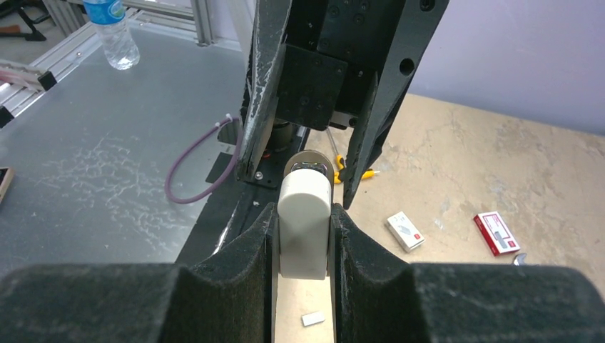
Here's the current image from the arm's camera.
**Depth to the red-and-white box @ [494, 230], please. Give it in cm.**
48.3 centimeters, roughly.

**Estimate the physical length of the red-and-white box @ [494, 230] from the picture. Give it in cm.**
Probably 6.6 centimeters.

